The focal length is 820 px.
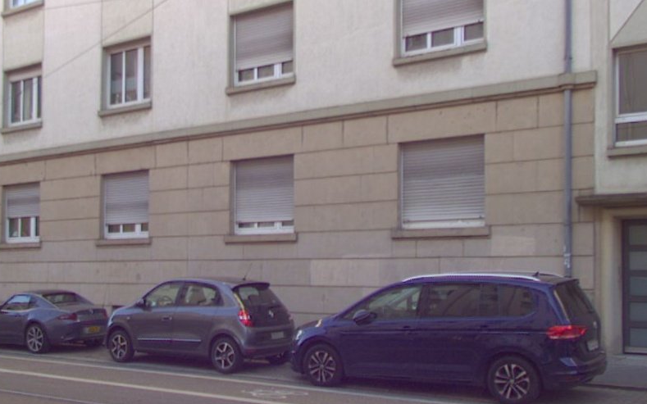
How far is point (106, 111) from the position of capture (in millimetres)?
20640

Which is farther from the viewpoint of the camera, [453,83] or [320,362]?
[453,83]

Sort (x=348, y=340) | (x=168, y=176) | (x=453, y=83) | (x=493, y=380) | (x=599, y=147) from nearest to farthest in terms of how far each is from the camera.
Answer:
(x=493, y=380)
(x=348, y=340)
(x=599, y=147)
(x=453, y=83)
(x=168, y=176)

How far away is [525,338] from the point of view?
34.5 ft

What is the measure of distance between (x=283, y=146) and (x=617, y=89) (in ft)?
21.3

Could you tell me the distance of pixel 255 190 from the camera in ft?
59.1

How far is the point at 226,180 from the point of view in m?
18.2

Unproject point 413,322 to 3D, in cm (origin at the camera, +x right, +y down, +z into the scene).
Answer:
(120, 160, 1124)

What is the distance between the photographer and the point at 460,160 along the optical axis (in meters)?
15.6

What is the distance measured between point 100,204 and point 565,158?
1139 cm

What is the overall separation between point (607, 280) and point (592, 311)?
321cm

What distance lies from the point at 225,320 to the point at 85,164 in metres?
9.25

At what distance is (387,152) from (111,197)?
25.9 feet

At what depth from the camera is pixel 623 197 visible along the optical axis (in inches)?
533

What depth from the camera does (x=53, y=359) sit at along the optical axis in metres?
15.4

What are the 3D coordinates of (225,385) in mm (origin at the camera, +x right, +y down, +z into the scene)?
(-1434, 2585, 11633)

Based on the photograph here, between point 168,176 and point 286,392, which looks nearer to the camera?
point 286,392

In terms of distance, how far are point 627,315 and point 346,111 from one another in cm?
629

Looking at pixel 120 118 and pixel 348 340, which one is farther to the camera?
pixel 120 118

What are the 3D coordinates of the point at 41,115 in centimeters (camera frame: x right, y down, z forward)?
(-768, -232, 2169)

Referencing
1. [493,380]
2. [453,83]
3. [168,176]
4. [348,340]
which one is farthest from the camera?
[168,176]

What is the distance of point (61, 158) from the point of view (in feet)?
69.4

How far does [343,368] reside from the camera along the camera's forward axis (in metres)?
11.7
